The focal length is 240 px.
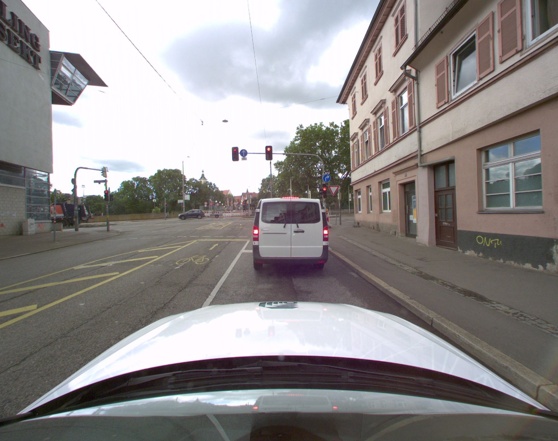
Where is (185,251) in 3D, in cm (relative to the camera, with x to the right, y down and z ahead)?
(-355, 115, 891)

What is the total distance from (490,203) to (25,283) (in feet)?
38.8

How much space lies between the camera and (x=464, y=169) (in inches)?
289

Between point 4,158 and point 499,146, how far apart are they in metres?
23.5

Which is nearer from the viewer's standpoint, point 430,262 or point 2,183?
point 430,262

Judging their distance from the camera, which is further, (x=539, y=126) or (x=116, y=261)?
(x=116, y=261)

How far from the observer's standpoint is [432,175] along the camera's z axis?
9.05 m

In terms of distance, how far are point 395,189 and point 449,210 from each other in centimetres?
356

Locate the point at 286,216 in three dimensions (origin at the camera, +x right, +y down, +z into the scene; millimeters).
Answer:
(175, -106, 5527)

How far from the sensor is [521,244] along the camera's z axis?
5767 millimetres

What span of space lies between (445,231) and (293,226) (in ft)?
21.4

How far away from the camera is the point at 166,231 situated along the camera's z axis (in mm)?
17534

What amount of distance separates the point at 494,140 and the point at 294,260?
245 inches

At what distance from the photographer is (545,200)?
521cm

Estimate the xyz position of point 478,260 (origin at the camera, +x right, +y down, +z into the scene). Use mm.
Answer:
(5394, 1066, 6529)

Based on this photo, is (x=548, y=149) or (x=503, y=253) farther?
(x=503, y=253)

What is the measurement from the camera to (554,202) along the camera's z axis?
507cm

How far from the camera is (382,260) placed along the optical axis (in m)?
7.01

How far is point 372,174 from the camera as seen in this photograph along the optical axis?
14659 millimetres

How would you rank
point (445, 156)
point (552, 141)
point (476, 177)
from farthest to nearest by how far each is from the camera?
point (445, 156)
point (476, 177)
point (552, 141)

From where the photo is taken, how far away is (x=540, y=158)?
5.26m

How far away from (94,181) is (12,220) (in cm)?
523

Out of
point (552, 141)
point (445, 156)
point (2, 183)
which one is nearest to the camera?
point (552, 141)
